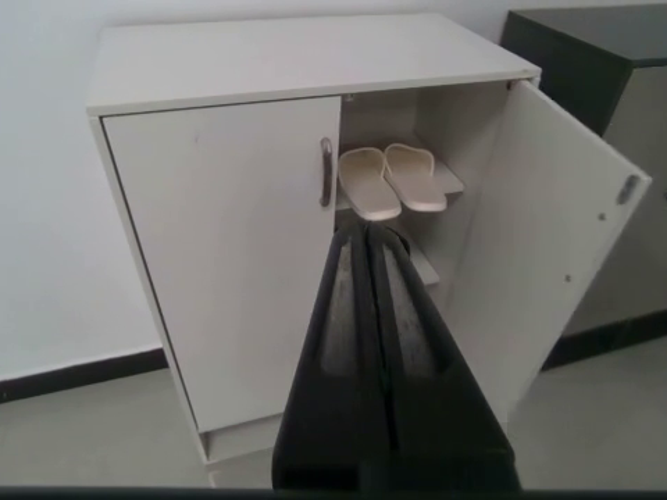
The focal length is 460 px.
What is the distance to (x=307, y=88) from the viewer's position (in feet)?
1.593

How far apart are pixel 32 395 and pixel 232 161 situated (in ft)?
2.948

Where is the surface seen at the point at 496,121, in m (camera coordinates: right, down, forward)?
(0.229, -0.181, 0.646)

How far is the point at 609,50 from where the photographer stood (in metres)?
0.651

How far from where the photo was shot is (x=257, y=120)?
491 mm

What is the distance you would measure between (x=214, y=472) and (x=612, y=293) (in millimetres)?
969

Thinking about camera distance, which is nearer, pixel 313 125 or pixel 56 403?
pixel 313 125

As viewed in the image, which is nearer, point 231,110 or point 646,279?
point 231,110

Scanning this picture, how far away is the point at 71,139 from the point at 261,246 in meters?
0.383

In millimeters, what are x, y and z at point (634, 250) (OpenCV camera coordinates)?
(619, 1, 944)

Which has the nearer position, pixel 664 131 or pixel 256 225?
pixel 256 225

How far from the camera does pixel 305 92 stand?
1.599 ft

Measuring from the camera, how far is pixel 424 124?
864 mm

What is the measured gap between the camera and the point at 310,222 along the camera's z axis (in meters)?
0.609

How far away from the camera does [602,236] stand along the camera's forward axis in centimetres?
51.4

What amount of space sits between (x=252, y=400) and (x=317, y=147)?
520 millimetres

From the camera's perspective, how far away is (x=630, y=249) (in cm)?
93.1

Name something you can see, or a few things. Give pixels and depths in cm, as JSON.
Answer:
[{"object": "cabinet door", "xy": [567, 250], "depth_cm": 56.8}]
